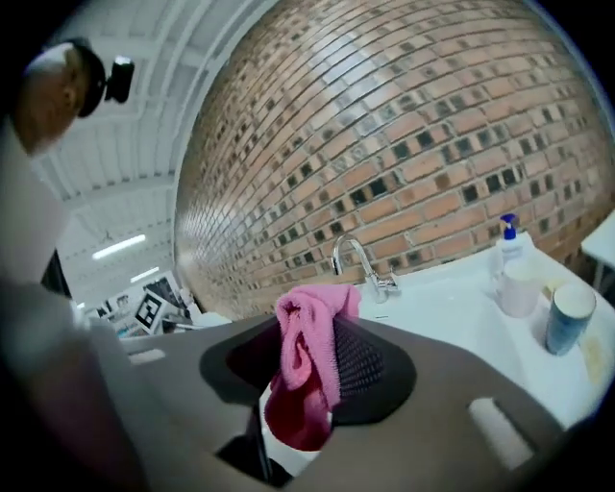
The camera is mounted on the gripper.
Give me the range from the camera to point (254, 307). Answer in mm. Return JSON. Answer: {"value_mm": 1136}
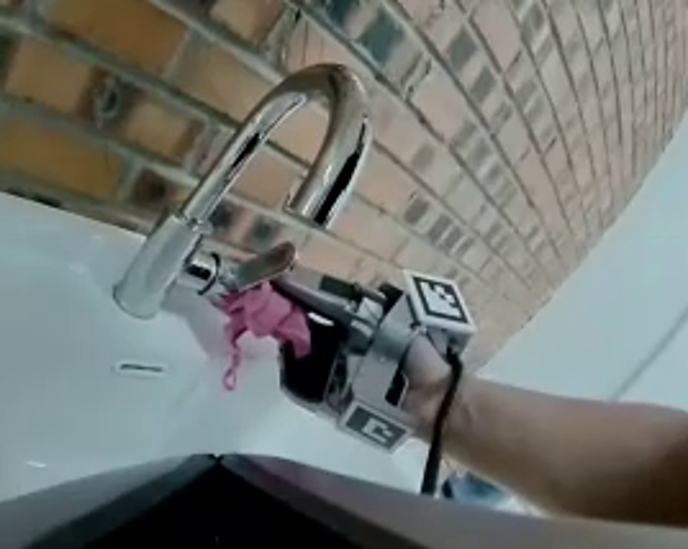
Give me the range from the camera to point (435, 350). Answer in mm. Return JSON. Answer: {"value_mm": 351}
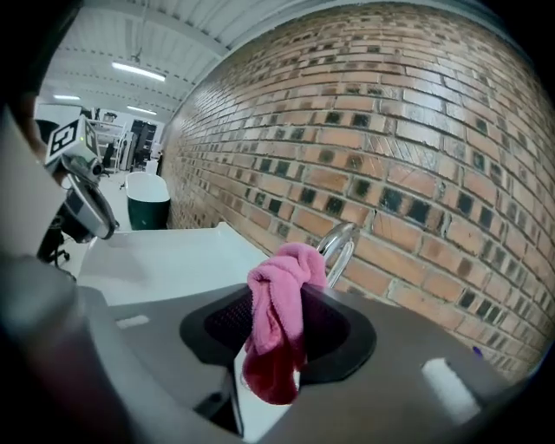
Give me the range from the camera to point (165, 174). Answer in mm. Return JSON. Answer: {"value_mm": 2022}
